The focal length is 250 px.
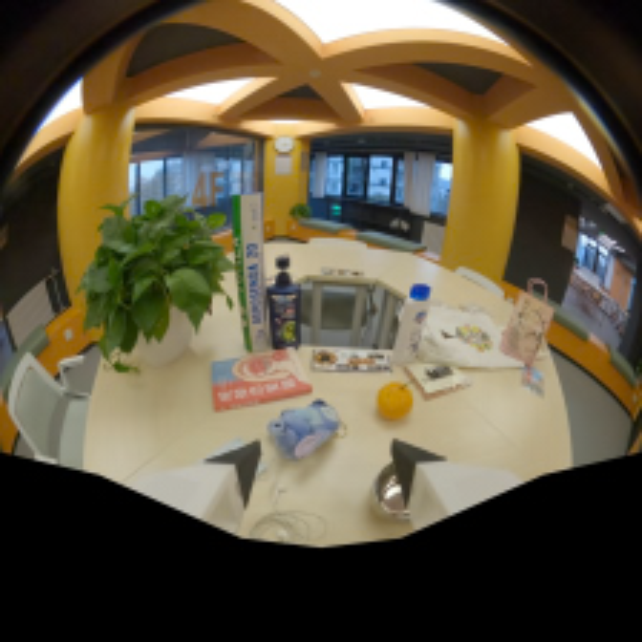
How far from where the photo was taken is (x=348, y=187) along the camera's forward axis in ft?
17.257

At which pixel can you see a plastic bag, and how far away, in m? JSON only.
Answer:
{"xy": [462, 333], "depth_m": 0.740}

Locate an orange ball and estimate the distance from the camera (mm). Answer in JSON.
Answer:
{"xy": [394, 399], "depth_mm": 438}

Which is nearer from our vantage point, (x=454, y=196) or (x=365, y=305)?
(x=365, y=305)

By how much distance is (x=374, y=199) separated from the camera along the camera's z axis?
4959 mm

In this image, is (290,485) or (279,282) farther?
(279,282)

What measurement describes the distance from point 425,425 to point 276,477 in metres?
0.303

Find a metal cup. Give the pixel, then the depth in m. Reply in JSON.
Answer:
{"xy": [391, 494], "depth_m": 0.317}

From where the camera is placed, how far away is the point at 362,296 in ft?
3.930

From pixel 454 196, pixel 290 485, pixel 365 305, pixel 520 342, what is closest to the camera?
pixel 290 485

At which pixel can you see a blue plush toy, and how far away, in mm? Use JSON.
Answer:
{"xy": [305, 428], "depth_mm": 367}

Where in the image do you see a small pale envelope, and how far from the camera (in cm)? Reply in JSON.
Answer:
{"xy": [434, 376], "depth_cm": 56.2}

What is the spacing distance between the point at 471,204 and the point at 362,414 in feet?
9.188

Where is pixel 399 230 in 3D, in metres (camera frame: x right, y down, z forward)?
(1.562, -1.831, 4.578)

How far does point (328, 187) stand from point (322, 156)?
0.850m

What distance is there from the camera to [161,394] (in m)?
0.467

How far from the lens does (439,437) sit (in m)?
0.416

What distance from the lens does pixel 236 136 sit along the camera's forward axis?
3492 mm

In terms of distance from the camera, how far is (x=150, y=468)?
30.8 centimetres

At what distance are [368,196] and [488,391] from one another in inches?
214.88

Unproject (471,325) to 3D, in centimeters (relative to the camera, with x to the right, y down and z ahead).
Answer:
(54.2, 0.9, 78.9)

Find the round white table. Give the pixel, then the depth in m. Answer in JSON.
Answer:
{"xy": [173, 417], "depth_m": 0.422}

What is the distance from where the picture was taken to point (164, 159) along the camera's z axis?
2.866 metres
